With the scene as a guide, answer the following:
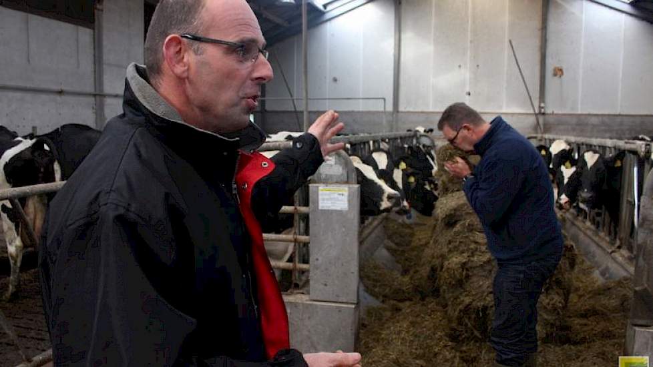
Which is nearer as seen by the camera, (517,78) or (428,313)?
(428,313)

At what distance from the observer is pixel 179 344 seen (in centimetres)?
93

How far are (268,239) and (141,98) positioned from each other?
293 centimetres

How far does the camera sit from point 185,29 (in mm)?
1171

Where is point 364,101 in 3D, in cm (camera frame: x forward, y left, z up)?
(1627, -116, 247)

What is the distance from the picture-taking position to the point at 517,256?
3.14 m

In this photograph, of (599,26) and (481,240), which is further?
(599,26)

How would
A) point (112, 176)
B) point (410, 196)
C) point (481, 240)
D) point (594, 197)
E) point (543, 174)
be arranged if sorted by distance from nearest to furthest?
point (112, 176) → point (543, 174) → point (481, 240) → point (594, 197) → point (410, 196)

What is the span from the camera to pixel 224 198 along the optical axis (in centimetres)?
119

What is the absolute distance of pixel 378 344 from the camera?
13.9ft

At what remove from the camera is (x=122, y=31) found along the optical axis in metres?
10.1

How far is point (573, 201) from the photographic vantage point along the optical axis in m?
7.06

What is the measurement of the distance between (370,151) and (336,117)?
545cm

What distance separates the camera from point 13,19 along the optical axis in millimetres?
7891

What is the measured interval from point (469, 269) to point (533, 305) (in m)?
1.07

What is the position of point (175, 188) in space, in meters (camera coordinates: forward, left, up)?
(1.04, 0.29, -0.01)

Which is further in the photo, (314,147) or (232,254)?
(314,147)

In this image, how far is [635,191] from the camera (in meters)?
5.24

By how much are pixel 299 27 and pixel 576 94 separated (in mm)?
8144

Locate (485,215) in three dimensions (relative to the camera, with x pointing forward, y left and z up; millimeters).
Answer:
(3156, -932, -190)

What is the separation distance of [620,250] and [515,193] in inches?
140

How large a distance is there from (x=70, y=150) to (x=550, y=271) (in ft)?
14.2

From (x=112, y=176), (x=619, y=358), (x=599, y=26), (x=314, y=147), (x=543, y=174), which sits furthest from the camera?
(x=599, y=26)
